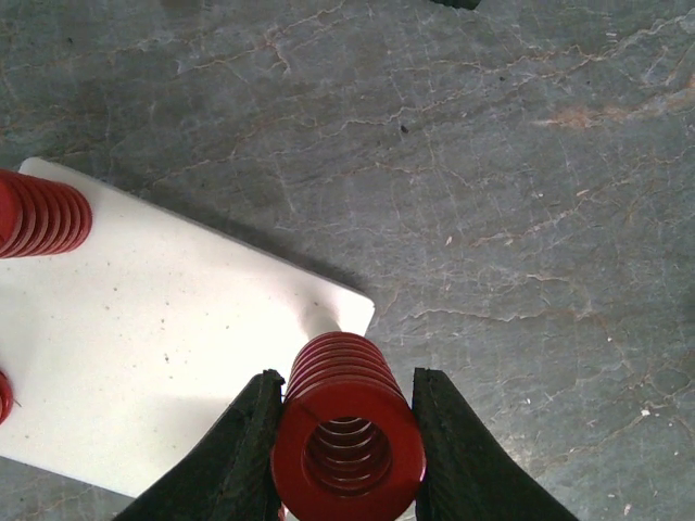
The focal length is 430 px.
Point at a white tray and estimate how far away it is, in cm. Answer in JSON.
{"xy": [134, 333], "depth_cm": 18.2}
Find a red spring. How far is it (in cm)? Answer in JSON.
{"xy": [349, 453], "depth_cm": 8.9}
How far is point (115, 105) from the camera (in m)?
0.19
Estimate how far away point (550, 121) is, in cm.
21.9
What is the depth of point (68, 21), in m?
0.18
